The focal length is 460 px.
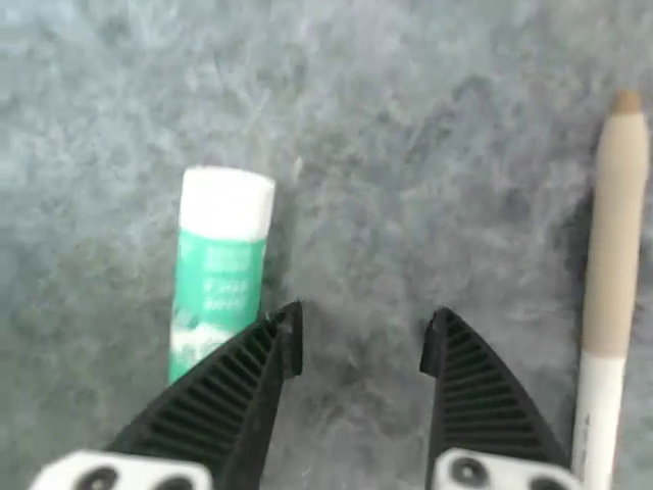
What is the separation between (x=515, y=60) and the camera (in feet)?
0.39

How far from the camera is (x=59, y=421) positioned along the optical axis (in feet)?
0.47

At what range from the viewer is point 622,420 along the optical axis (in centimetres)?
14.1

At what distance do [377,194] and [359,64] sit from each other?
0.112 ft

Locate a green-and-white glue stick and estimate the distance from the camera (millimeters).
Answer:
(218, 270), 119 millimeters

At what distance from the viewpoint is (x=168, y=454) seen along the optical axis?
81mm

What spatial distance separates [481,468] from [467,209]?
7.3 cm

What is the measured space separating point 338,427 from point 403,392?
0.02 m

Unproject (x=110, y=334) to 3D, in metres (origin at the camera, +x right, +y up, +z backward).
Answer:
(-0.067, -0.026, -0.137)

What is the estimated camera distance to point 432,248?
132mm

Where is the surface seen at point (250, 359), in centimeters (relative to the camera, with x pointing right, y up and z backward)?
(-2.0, -2.7, -10.7)

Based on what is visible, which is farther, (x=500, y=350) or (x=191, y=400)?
(x=500, y=350)

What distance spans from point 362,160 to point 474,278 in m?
0.05

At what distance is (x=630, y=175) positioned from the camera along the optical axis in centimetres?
11.6

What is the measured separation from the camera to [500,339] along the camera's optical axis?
0.14m

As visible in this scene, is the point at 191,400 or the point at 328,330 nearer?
the point at 191,400

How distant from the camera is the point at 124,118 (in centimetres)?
12.2
